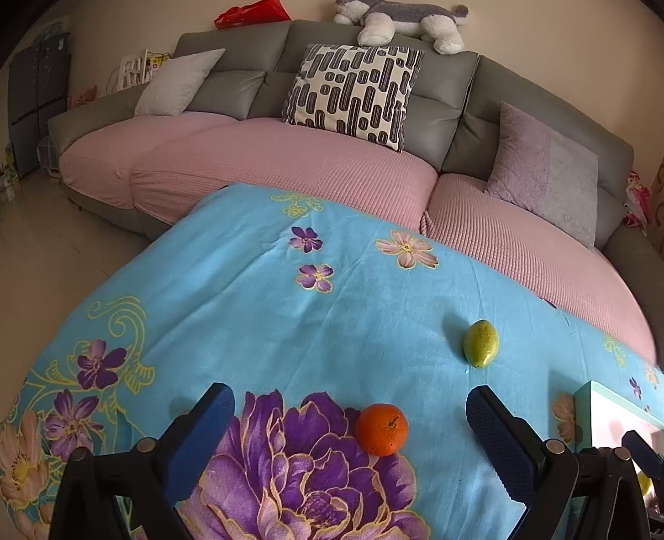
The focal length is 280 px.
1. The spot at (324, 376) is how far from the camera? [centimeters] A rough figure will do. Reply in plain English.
21 centimeters or so.
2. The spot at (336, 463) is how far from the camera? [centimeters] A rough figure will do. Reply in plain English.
16 centimeters or so.
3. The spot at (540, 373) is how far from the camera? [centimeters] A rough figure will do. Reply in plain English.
24 centimeters or so.
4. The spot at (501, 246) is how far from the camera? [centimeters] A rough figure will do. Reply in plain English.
44 centimeters or so.
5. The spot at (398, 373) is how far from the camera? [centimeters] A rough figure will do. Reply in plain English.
22 centimeters or so.
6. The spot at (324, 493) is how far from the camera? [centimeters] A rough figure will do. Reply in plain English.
14 centimeters or so.
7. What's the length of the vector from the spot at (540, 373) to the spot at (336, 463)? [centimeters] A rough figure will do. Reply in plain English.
Best guess: 25 centimeters.
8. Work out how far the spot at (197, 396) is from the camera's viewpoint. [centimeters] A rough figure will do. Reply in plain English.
About 17 centimeters from the camera.
